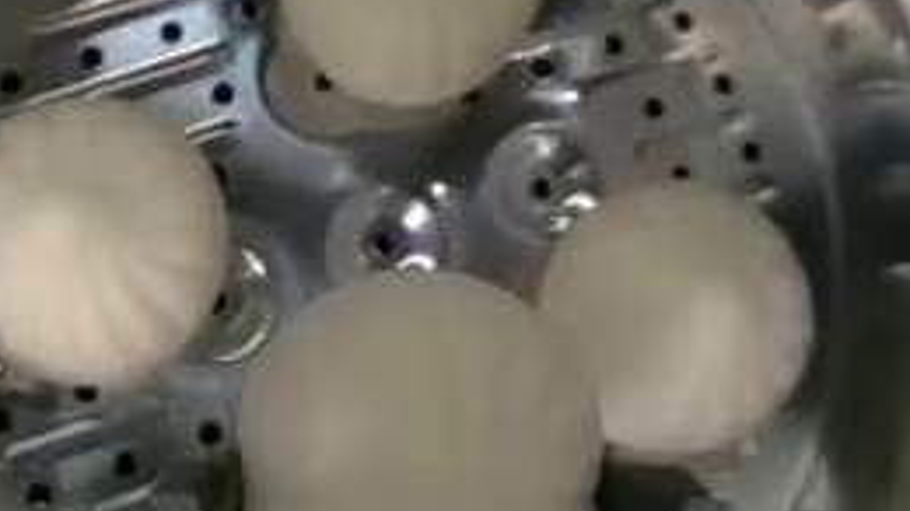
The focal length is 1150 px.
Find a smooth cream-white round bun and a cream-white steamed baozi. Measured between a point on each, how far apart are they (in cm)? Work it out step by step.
Smooth cream-white round bun: at (85, 232), depth ~ 28.7 cm
Cream-white steamed baozi: at (677, 295), depth ~ 29.3 cm
Gap in the image plane ~ 15.1 cm
Depth gap = 29.3 - 28.7 = 0.6 cm
Distance = sqrt(gap in the image plane**2 + depth gap**2) = sqrt(15.1**2 + 0.6**2) = 15.1 cm
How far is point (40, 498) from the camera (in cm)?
31.6
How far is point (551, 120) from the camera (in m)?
0.351
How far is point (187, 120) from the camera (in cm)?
34.0
